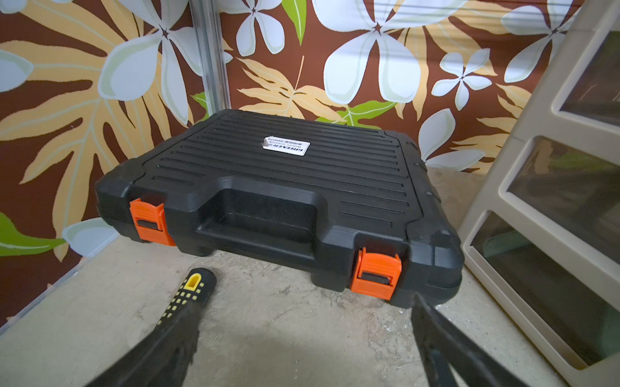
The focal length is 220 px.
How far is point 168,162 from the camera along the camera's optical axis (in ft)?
0.805

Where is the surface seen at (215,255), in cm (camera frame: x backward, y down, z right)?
(-25.0, 7.0, -10.6)

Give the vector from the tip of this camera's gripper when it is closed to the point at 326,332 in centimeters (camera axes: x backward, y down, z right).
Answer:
(-9.8, 6.8, 1.7)

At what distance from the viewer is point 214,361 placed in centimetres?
17.2

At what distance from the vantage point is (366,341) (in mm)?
189

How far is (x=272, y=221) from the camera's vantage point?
0.796 feet

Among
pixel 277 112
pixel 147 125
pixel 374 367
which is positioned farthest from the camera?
pixel 277 112

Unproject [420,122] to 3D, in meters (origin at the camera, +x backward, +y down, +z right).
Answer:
(-0.452, -0.132, 0.234)

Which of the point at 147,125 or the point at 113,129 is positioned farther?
the point at 147,125

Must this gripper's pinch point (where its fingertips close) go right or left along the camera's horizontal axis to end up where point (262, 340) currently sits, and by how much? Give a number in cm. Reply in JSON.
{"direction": "left", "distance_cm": 3.9}

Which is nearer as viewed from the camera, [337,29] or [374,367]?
[374,367]

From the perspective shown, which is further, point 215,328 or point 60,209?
point 60,209

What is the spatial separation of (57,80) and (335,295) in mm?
355

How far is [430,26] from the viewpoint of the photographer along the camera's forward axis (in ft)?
1.211

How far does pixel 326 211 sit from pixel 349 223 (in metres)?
0.026

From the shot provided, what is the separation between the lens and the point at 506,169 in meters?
0.184

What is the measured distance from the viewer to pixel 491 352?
18.8cm

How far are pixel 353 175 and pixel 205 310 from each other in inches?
7.88

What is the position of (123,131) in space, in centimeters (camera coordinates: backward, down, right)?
(-30.0, -7.7, -25.6)

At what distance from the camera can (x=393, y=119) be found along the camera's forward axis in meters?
0.459

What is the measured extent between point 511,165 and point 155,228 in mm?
325

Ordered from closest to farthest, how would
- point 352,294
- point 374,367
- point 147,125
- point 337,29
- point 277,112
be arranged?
point 374,367 < point 352,294 < point 147,125 < point 337,29 < point 277,112

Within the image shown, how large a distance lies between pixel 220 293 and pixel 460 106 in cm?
50.3

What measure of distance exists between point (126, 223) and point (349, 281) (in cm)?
22.6

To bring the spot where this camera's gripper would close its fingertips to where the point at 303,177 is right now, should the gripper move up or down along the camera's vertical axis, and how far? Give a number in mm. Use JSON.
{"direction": "up", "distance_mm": 64}

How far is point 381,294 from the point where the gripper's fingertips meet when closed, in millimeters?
124

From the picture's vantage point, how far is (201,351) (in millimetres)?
177
